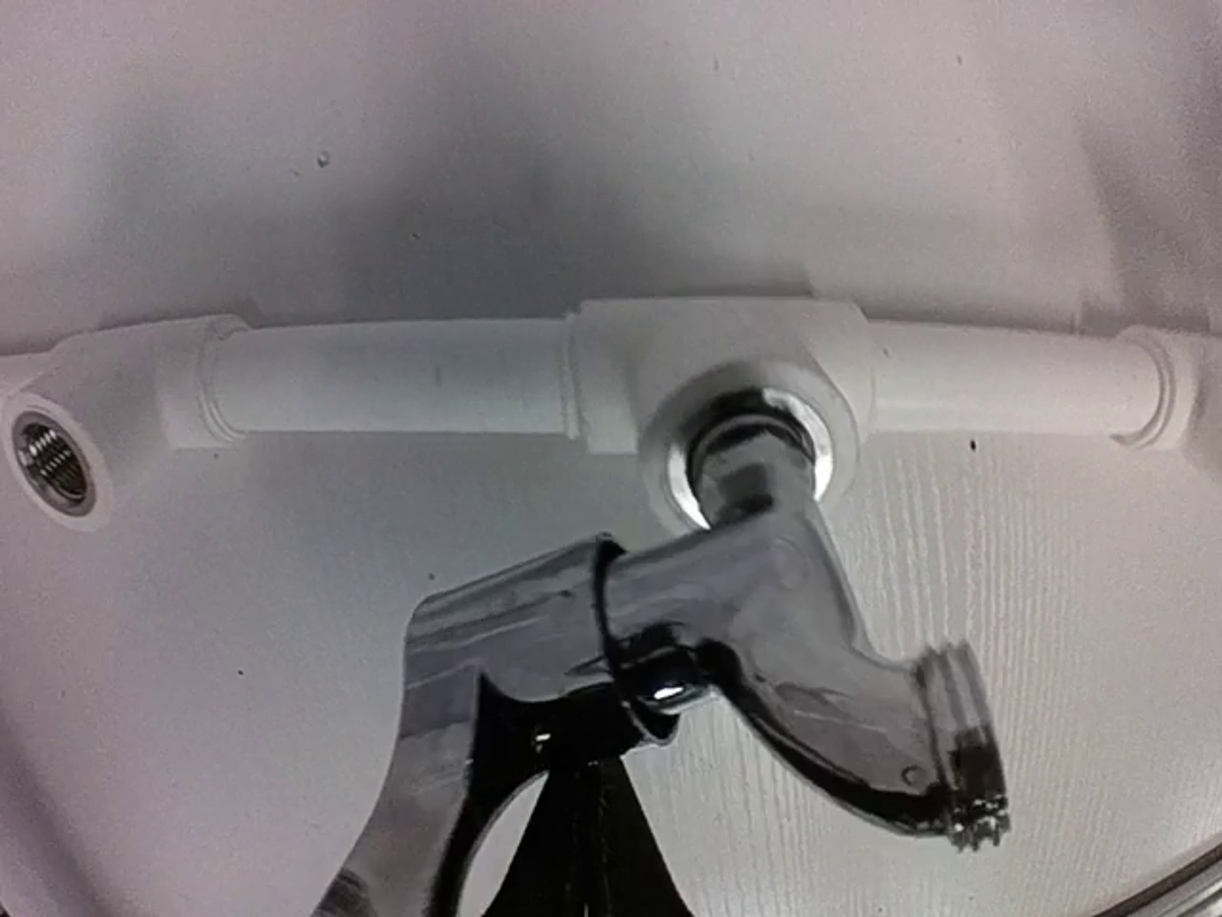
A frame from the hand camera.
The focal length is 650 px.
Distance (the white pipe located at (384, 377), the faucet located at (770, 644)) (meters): 0.097
